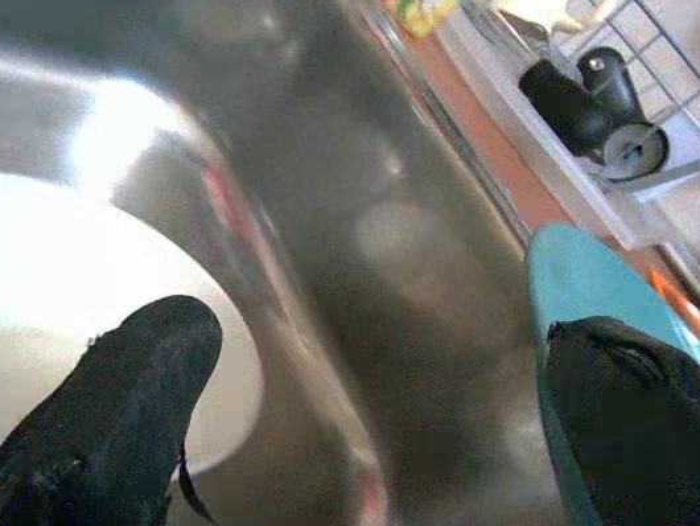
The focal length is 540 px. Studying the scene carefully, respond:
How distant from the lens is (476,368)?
0.954 feet

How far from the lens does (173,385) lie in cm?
7.9

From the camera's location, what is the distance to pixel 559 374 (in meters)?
0.095

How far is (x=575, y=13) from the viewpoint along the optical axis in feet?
1.611

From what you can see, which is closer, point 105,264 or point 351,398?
point 105,264

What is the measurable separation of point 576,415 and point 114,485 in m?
0.071

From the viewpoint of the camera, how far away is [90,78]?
0.306m

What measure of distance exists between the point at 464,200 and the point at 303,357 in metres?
0.137

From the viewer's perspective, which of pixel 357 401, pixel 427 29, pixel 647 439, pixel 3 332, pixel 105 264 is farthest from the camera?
pixel 427 29

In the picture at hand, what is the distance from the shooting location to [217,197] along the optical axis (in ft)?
1.163

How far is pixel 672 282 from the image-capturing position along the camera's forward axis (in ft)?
1.568

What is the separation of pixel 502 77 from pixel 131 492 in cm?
43.7

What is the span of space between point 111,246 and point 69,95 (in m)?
0.099

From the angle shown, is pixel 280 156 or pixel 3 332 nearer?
pixel 3 332

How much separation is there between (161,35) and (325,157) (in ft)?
0.390

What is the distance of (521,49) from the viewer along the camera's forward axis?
44.6cm

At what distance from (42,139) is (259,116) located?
127 mm

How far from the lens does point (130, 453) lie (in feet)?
0.214

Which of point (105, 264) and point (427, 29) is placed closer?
point (105, 264)

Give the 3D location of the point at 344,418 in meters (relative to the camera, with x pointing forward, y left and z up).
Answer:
(0.324, 0.004, -0.096)

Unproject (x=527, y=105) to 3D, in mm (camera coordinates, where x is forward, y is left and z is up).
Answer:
(426, -139, 123)

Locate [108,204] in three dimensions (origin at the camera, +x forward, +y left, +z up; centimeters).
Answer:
(29.5, 13.5, 3.3)

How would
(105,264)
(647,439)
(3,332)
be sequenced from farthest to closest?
(105,264) > (3,332) > (647,439)
